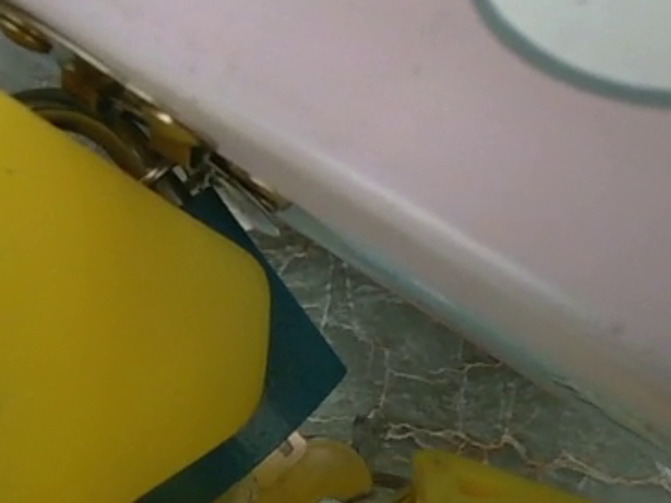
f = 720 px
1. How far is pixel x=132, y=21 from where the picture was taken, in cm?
4.5 cm.
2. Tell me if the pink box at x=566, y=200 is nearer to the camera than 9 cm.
Yes.
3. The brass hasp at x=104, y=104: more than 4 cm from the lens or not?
Yes.
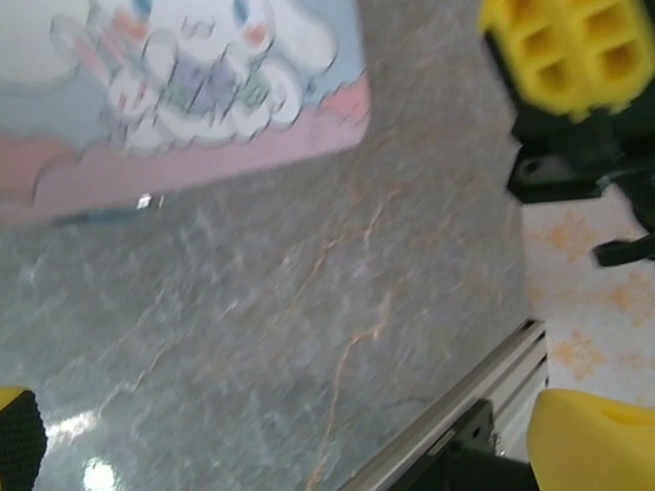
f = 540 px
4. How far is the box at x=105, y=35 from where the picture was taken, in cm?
11.4 cm.
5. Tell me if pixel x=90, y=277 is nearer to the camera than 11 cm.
No.
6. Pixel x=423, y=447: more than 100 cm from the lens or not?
No.
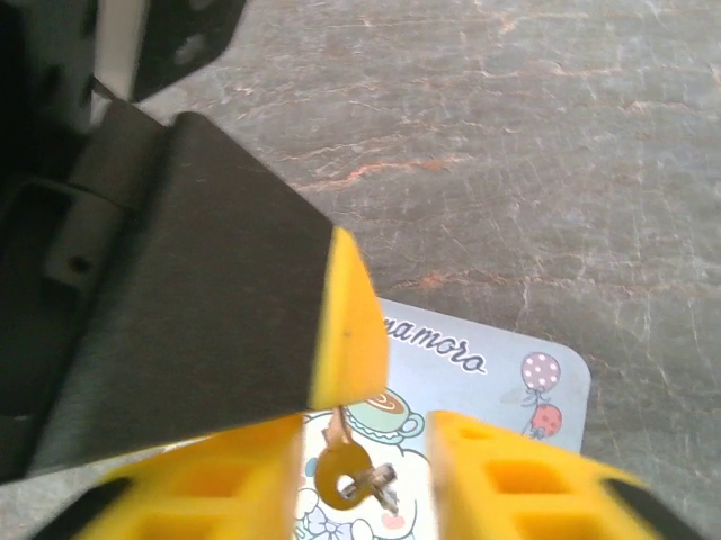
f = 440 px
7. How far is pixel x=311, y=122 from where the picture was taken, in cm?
39.3 cm.
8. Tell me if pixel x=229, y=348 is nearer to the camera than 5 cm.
No.
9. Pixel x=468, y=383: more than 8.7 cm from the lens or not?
Yes.
